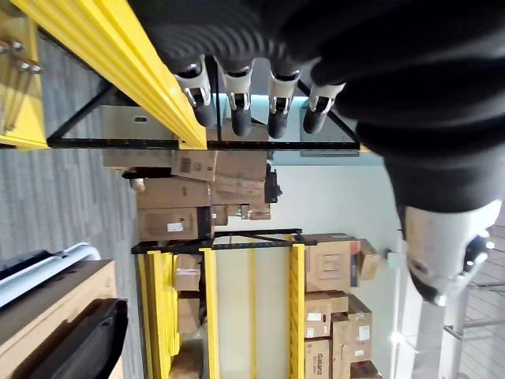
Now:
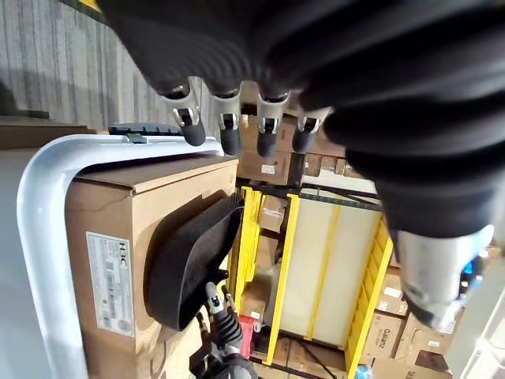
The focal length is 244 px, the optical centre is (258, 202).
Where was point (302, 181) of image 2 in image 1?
[213, 231]
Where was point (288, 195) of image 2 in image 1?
[200, 250]
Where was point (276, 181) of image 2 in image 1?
[187, 237]
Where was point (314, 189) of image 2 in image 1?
[226, 237]
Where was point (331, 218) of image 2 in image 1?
[248, 261]
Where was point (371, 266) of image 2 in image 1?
[293, 296]
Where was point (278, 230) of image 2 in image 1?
[197, 289]
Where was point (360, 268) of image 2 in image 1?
[284, 301]
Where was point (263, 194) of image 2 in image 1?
[173, 254]
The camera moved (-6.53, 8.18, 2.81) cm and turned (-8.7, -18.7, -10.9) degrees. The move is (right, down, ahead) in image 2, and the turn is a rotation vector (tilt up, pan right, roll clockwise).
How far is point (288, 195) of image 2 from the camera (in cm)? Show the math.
In image 1: (200, 250)
Lens distortion: small
With the camera's turn undone = (200, 250) rotated by (8.7, 18.7, 10.9) degrees = (277, 208)
Disparity in y = 208 - 195 = 13 px
Pixels from centre = 208 - 202 = 6 px
Depth = (focal length × move down - pixels from centre × move ahead) / disparity = (244 × 8.18 - 6 × 2.81) / 13 = (1995.92 - 16.86) / 13 = 1979.06 / 13 = 152.2 cm
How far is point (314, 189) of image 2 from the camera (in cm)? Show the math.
In image 1: (226, 237)
Lens distortion: small
With the camera's turn undone = (226, 237) rotated by (8.7, 18.7, 10.9) degrees = (303, 201)
Disparity in y = 201 - 189 = 12 px
Pixels from centre = 201 - 202 = -1 px
Depth = (focal length × move down - pixels from centre × move ahead) / disparity = (244 × 8.18 - (-1) × 2.81) / 12 = (1995.92 - (-2.81)) / 12 = 1998.73 / 12 = 166.6 cm
